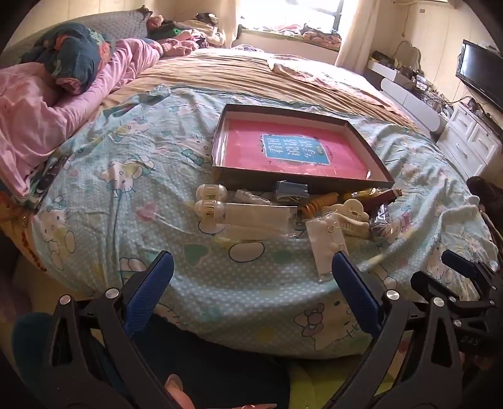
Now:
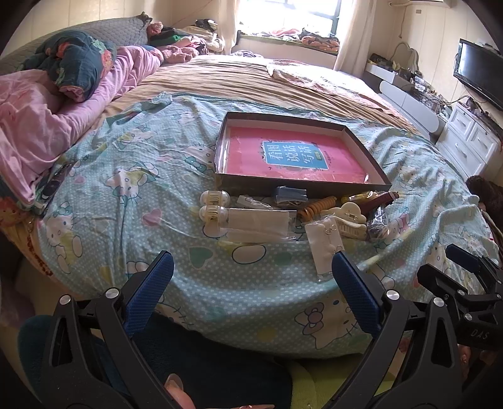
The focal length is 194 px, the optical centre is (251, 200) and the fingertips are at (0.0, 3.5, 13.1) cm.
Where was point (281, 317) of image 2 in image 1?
[280, 318]
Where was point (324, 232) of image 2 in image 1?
[326, 230]
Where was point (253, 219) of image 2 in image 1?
[252, 215]
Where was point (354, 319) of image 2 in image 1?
[354, 320]
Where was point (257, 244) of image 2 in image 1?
[255, 241]
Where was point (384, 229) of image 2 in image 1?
[388, 228]
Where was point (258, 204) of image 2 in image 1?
[257, 199]
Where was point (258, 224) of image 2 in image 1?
[257, 220]
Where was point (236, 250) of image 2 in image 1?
[233, 247]
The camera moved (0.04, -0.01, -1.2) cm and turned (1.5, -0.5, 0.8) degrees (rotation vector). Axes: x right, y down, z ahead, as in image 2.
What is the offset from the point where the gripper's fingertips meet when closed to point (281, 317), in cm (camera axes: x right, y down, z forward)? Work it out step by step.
Match in image 1: (280, 318)
Lens distortion: too large to triangulate
Depth ≈ 17.5 cm
Right of the camera ≈ 3.2 cm
Down from the camera ≈ 12.2 cm
From the fingertips = (right, down, depth) - fingertips = (3.2, 12.2, 17.5) - (0.0, 3.5, 13.1) = (3.2, 8.7, 4.4) cm
Would the fingertips close on that exact spot? no
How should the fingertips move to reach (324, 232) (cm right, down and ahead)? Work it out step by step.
Match in image 1: (326, 230)
Lens distortion: small
With the camera's turn undone = (326, 230) rotated by (-1.5, 0.5, -0.8) degrees = (329, 234)
Disparity in x = 329 - 324 = 5 px, too small to triangulate
Depth ≈ 22.1 cm
Right of the camera ≈ 8.9 cm
Down from the camera ≈ 3.8 cm
From the fingertips = (right, down, depth) - fingertips = (8.9, 3.8, 22.1) - (0.0, 3.5, 13.1) = (8.9, 0.3, 9.0) cm
Would the fingertips close on that exact spot? no
